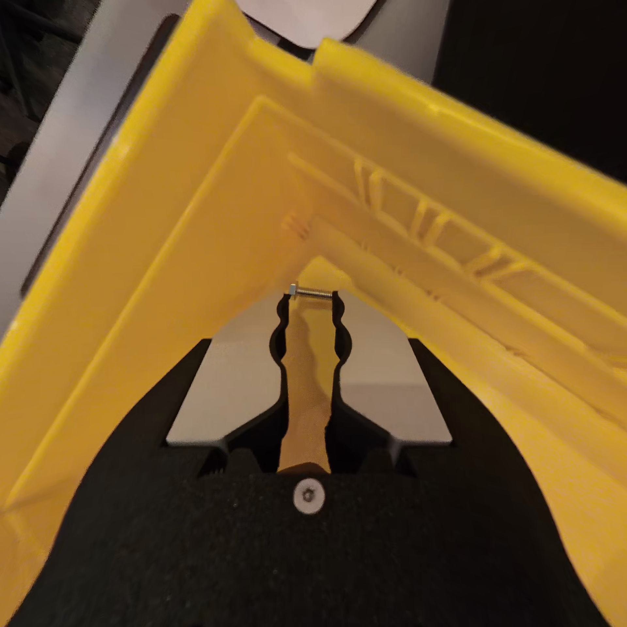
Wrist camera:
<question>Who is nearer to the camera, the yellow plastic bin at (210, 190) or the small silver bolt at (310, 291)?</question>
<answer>The yellow plastic bin</answer>
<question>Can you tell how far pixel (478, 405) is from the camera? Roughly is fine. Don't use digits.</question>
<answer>Seventy millimetres</answer>
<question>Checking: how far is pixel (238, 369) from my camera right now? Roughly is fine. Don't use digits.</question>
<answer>Eighty-one millimetres</answer>
